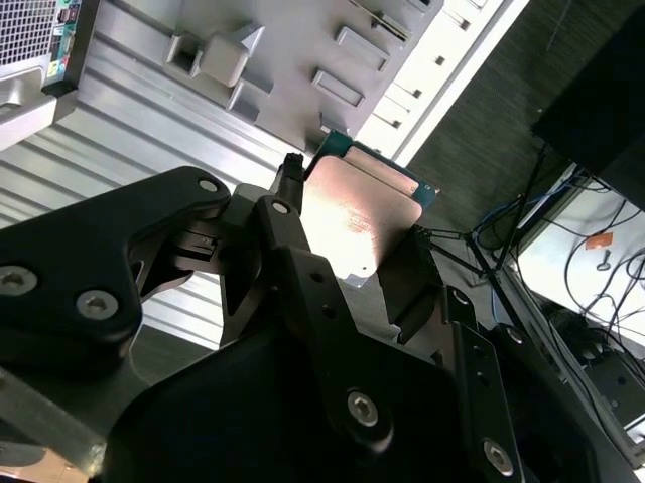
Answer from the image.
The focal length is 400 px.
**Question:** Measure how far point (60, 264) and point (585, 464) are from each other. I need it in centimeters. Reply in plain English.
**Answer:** 10.9 cm or so.

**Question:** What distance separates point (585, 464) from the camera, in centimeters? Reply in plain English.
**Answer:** Maybe 8.3 cm.

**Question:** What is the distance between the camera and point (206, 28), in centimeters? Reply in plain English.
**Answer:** Around 39.8 cm.

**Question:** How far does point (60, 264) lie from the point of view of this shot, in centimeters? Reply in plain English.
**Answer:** The depth is 6.5 cm.

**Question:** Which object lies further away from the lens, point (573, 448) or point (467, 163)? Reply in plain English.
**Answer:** Point (467, 163) is further away.

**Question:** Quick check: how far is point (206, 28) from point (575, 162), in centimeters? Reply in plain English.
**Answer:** It's about 106.7 cm.

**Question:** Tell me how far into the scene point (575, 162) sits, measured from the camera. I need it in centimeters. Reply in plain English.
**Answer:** It's roughly 108.7 cm from the lens.

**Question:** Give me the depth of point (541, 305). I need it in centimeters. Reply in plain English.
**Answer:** The depth is 167.2 cm.

